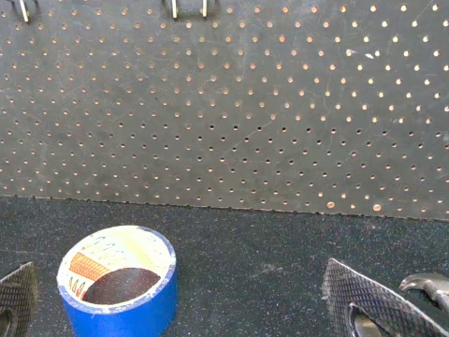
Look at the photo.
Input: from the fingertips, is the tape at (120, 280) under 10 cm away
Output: no
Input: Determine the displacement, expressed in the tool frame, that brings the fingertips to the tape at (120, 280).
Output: left: 5.9 cm / down: 15.0 cm / forward: 12.8 cm
